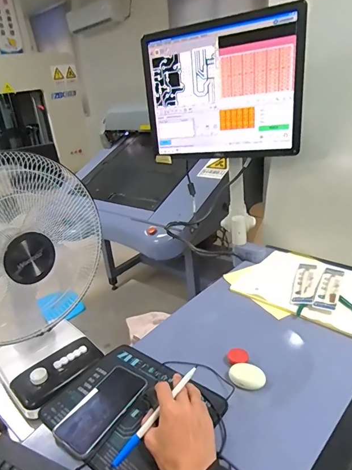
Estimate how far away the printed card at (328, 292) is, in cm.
76.3
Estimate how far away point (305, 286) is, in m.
0.79
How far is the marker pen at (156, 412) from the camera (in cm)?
49.6
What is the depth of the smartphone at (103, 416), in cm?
55.6
